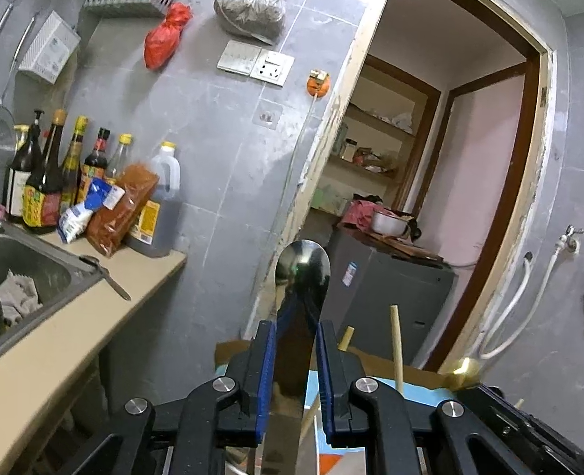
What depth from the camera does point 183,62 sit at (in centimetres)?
59.1

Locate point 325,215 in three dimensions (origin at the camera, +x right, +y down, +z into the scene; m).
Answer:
(0.232, -0.151, 2.000)

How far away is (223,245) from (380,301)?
2.458 ft

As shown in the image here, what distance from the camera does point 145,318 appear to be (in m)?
0.713

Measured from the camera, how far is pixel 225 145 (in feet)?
2.117

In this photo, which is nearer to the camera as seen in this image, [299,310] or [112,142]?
[299,310]

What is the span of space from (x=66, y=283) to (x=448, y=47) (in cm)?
236.7

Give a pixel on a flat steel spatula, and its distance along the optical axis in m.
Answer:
(299, 296), 0.108 m

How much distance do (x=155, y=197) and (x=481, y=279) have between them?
103.4 centimetres

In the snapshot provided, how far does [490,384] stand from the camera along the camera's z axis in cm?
74.0

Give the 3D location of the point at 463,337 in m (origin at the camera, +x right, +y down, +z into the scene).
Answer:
(0.608, 0.344, 0.843)

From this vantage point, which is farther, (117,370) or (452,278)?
(452,278)

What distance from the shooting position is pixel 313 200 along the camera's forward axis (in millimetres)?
1832

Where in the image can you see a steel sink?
(12, 268)

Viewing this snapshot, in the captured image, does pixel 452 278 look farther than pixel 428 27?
No

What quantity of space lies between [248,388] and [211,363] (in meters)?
0.784

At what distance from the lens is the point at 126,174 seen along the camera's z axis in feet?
1.838

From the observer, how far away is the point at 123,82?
23.02 inches

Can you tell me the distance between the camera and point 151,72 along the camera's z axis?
58.8cm
